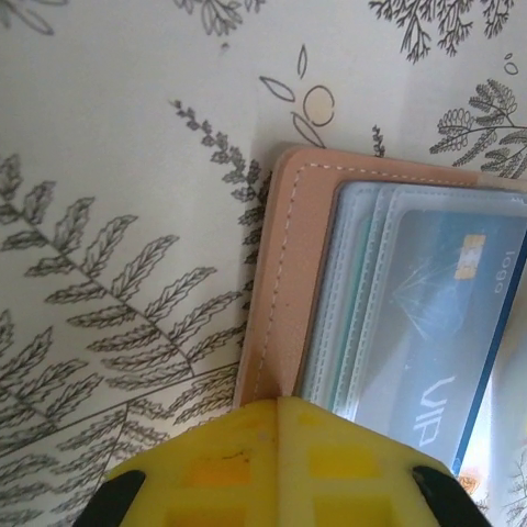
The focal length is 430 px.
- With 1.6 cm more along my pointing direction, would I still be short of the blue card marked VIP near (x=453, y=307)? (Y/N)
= Y
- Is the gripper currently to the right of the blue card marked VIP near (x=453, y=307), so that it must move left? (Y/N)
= N
